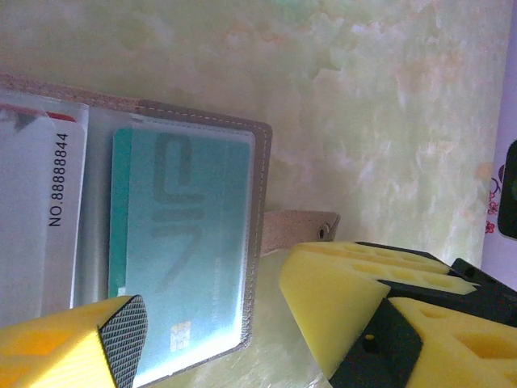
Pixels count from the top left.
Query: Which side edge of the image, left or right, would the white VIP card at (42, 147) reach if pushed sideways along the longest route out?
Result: right
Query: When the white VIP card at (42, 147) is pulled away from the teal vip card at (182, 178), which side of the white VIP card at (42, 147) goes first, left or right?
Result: left
